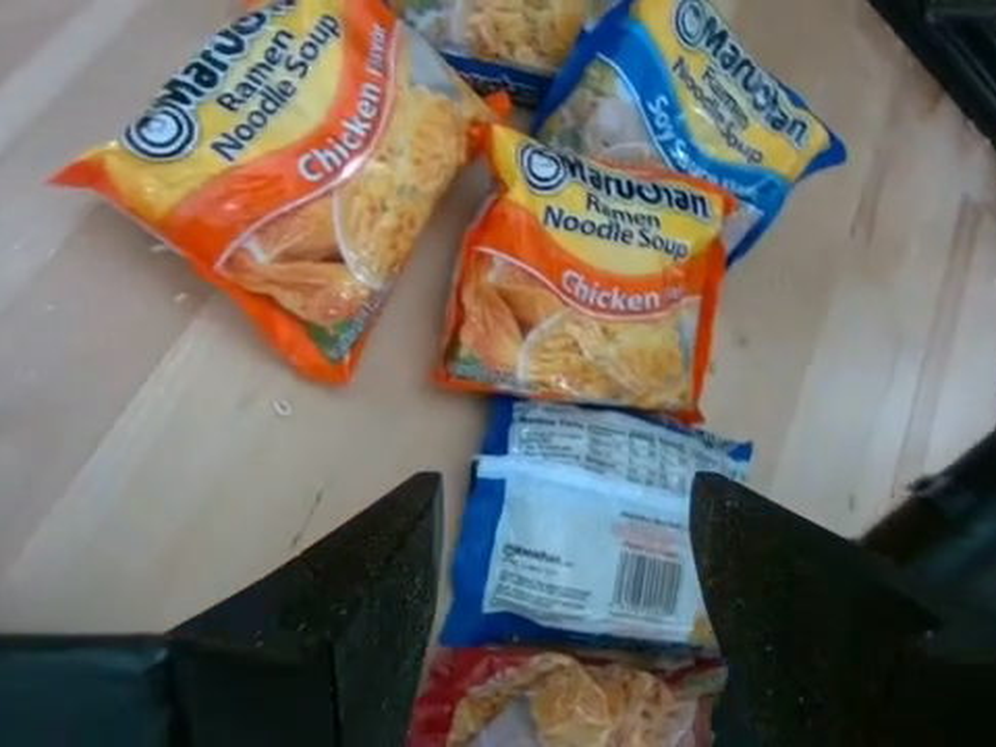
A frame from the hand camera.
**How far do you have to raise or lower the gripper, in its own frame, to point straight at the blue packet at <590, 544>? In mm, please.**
It's 108 mm down.

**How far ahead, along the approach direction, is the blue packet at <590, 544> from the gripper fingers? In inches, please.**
5.9 in in the pointing direction.

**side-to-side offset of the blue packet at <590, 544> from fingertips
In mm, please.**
27 mm to the right, roughly.

